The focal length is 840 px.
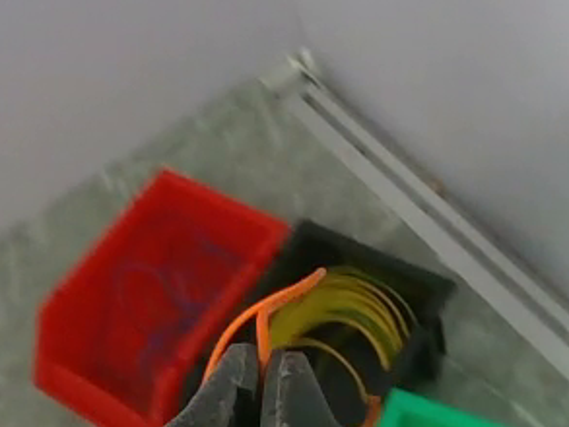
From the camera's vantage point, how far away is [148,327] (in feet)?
2.093

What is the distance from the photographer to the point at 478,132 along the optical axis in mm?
608

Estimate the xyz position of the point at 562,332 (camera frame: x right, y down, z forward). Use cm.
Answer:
(20.0, 8.6, 59.9)

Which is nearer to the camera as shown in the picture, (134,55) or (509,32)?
(509,32)

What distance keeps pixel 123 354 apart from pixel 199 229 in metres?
0.110

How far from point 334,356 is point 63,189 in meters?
0.307

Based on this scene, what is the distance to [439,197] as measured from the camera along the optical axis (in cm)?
69.6

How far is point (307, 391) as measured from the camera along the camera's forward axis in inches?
4.76

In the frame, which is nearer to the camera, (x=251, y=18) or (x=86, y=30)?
(x=86, y=30)

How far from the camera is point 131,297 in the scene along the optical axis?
2.073 feet

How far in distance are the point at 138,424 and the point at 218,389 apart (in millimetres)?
452

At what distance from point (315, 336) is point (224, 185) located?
7.41 inches

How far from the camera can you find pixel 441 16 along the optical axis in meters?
0.562

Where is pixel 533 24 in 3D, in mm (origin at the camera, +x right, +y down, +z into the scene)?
(142, -107, 483)

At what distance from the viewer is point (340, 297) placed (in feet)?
1.920

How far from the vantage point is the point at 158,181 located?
0.630m

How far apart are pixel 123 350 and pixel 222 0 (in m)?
0.306

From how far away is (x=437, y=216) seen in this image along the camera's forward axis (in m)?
0.680

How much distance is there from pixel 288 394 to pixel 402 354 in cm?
39.5

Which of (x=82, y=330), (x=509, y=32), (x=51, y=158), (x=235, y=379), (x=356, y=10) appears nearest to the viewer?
(x=235, y=379)

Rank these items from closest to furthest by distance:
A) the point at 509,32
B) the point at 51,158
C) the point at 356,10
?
the point at 509,32 → the point at 356,10 → the point at 51,158

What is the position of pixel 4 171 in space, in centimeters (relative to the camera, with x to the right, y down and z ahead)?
(-23.3, -3.4, 70.9)

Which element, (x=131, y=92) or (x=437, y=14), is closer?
(x=437, y=14)
